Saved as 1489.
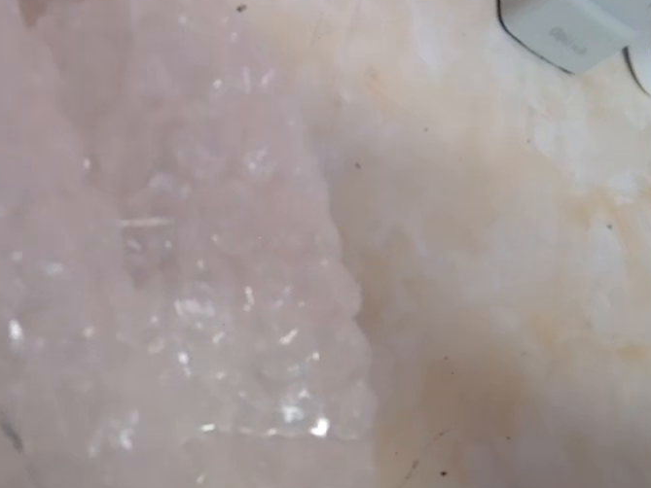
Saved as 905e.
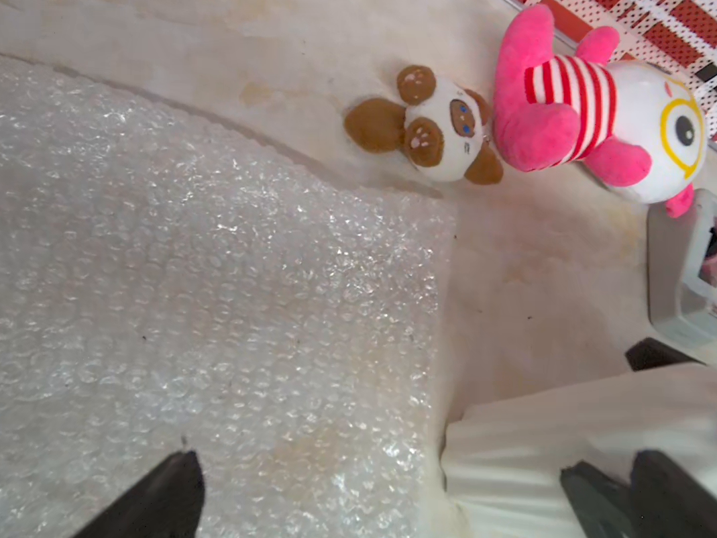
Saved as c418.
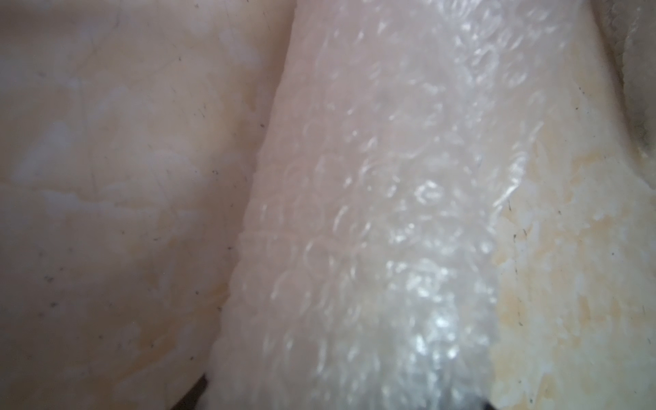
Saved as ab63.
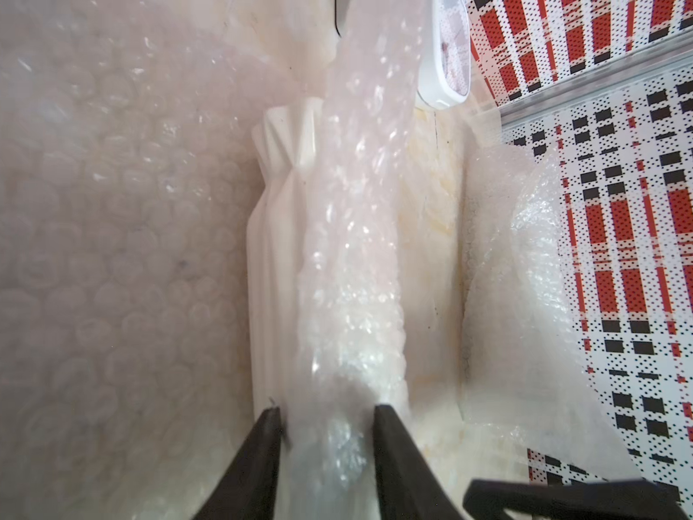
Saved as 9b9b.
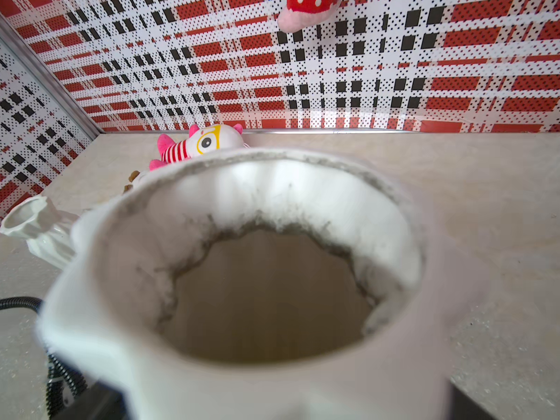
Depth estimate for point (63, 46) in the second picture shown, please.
26.7 centimeters, roughly.
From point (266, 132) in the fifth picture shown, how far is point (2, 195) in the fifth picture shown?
That's roughly 72.0 centimeters.
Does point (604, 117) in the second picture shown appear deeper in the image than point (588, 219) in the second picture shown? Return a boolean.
False
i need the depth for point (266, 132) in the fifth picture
Somewhere near 59.2 centimeters.
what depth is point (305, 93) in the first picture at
Estimated at 22.2 centimeters.
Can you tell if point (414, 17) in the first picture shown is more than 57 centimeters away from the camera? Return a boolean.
False
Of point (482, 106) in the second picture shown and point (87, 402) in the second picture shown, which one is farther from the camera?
Point (482, 106) in the second picture shown is the more distant one.
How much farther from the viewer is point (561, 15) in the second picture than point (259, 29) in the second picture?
About 14.3 centimeters further away.
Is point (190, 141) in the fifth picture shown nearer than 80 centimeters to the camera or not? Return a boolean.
True
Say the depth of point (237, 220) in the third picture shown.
Maybe 10.4 centimeters.
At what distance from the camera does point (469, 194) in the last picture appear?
That's 37.9 centimeters.
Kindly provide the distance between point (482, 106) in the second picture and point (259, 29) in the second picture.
It's about 17.1 centimeters.
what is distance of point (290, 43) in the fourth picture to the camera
The camera is 16.6 centimeters from point (290, 43) in the fourth picture.
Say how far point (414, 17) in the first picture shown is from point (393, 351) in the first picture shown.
Straight line: 11.5 centimeters.
